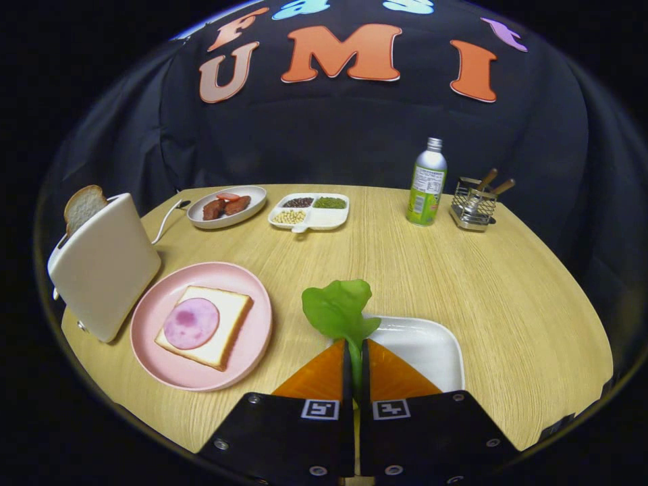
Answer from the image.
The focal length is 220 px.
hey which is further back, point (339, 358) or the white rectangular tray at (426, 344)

white rectangular tray at (426, 344)

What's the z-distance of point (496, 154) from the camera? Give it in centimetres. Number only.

51.2

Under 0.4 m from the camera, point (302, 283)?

Yes.

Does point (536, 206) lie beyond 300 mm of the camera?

Yes.

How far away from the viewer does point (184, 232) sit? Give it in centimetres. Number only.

45.4

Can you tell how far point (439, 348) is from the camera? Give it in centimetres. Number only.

18.4

